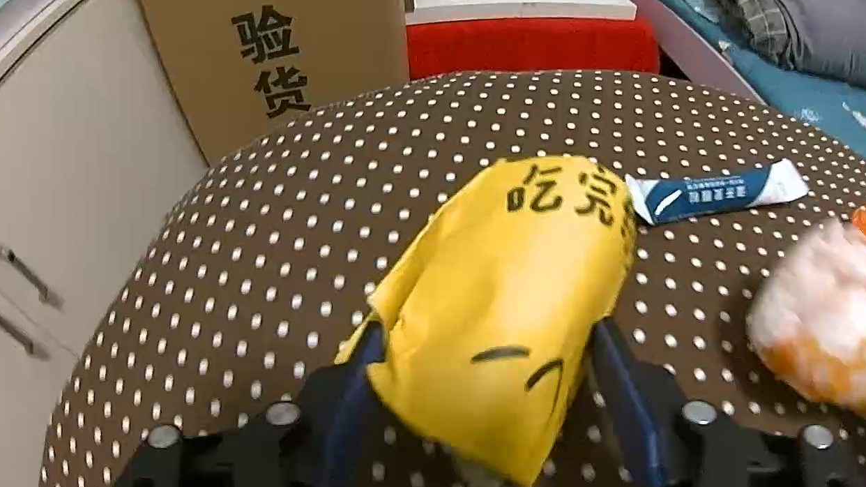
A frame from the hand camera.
Is a gripper opening of 8 centimeters too small to fit around the yellow bag at x=490, y=307?
A) Yes B) No
B
In this image, would the yellow bag at x=490, y=307 be right or left of the blue-and-white wrapper?
A) right B) left
B
Is the yellow bag at x=490, y=307 down or up from the blue-and-white wrapper as it appears in the image?
A) down B) up
A
camera-relative depth of the yellow bag at x=490, y=307 versus the blue-and-white wrapper: farther or closer?
A) farther B) closer
B
